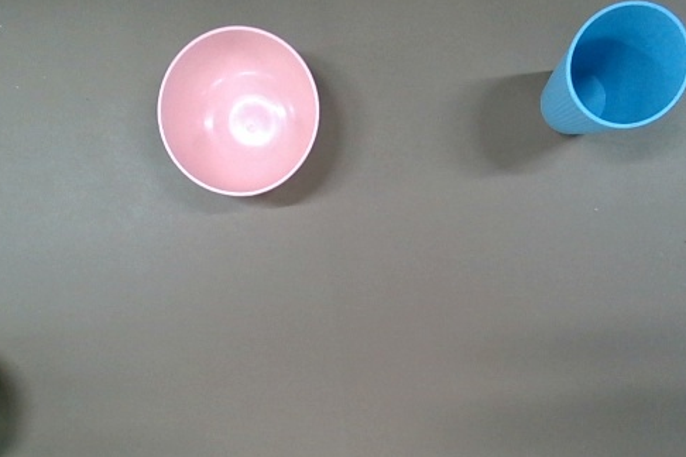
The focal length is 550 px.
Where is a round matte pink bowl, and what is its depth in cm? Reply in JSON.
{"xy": [240, 103], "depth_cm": 48.7}
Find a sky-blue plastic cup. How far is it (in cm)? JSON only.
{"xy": [623, 72], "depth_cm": 43.3}
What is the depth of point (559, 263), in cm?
49.0
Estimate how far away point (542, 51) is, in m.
0.469
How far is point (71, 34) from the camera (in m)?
0.503
